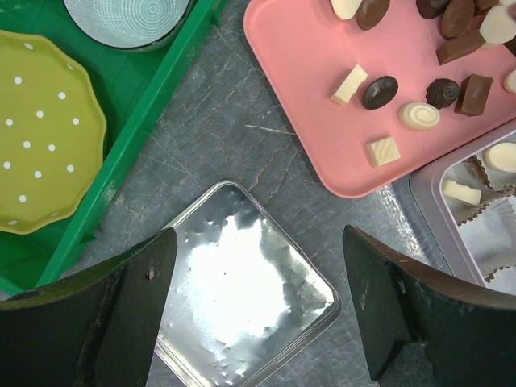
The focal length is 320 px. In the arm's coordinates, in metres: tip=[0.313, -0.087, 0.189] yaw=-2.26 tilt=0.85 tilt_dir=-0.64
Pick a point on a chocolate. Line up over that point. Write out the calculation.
Chocolate: pixel (379, 91)
Spot straight below the gripper: (271, 207)
Error right in the picture ~ 0.102 m
Error up in the picture ~ 0.109 m
Picture right, in the arm's axes = (cos(yaw), sin(yaw)) = (cos(-2.26), sin(-2.26)) = (-0.636, -0.772)
Picture up, in the arm's axes = (-sin(yaw), cos(yaw)) = (0.772, -0.636)
Move = error right * picture right + error up * picture up = 0.102 * (-0.636, -0.772) + 0.109 * (0.772, -0.636) = (0.019, -0.148) m
Goal = tip + move = (0.313, -0.087) + (0.019, -0.148) = (0.332, -0.235) m
Length of the move = sqrt(0.019**2 + (-0.148)**2) = 0.149 m
Lined up before the move (within 0.02 m)? 0.149 >= 0.02, so no
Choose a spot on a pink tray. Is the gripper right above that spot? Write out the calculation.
Pink tray: pixel (298, 72)
Spot straight below the gripper: (271, 207)
Error right in the picture ~ 0.029 m
Error up in the picture ~ 0.134 m
Picture right, in the arm's axes = (cos(yaw), sin(yaw)) = (cos(-2.26), sin(-2.26)) = (-0.636, -0.772)
Picture up, in the arm's axes = (-sin(yaw), cos(yaw)) = (0.772, -0.636)
Move = error right * picture right + error up * picture up = 0.029 * (-0.636, -0.772) + 0.134 * (0.772, -0.636) = (0.085, -0.108) m
Goal = tip + move = (0.313, -0.087) + (0.085, -0.108) = (0.398, -0.195) m
Length of the move = sqrt(0.085**2 + (-0.108)**2) = 0.137 m
Lined up (within 0.02 m)? 0.137 >= 0.02, so no
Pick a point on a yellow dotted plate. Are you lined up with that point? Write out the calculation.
Yellow dotted plate: pixel (48, 129)
Spot straight below the gripper: (271, 207)
Error right in the picture ~ -0.224 m
Error up in the picture ~ 0.082 m
Picture right, in the arm's axes = (cos(yaw), sin(yaw)) = (cos(-2.26), sin(-2.26)) = (-0.636, -0.772)
Picture up, in the arm's axes = (-sin(yaw), cos(yaw)) = (0.772, -0.636)
Move = error right * picture right + error up * picture up = -0.224 * (-0.636, -0.772) + 0.082 * (0.772, -0.636) = (0.206, 0.121) m
Goal = tip + move = (0.313, -0.087) + (0.206, 0.121) = (0.519, 0.034) m
Length of the move = sqrt(0.206**2 + 0.121**2) = 0.239 m
Lined up (within 0.02 m)? 0.239 >= 0.02, so no
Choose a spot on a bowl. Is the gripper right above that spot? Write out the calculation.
Bowl: pixel (129, 16)
Spot straight below the gripper: (271, 207)
Error right in the picture ~ -0.131 m
Error up in the picture ~ 0.184 m
Picture right, in the arm's axes = (cos(yaw), sin(yaw)) = (cos(-2.26), sin(-2.26)) = (-0.636, -0.772)
Picture up, in the arm's axes = (-sin(yaw), cos(yaw)) = (0.772, -0.636)
Move = error right * picture right + error up * picture up = -0.131 * (-0.636, -0.772) + 0.184 * (0.772, -0.636) = (0.225, -0.016) m
Goal = tip + move = (0.313, -0.087) + (0.225, -0.016) = (0.538, -0.103) m
Length of the move = sqrt(0.225**2 + (-0.016)**2) = 0.226 m
Lined up (within 0.02 m)? 0.226 >= 0.02, so no
